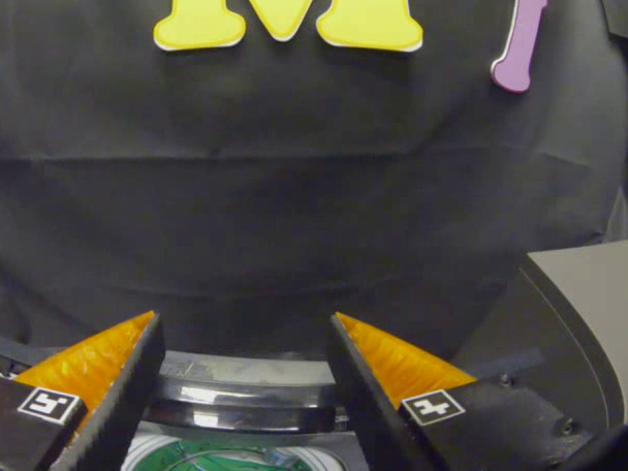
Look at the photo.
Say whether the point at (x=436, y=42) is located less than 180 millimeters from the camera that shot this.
No
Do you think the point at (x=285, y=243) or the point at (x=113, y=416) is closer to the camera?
The point at (x=113, y=416)
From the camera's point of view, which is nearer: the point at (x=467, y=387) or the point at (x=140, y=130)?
The point at (x=467, y=387)
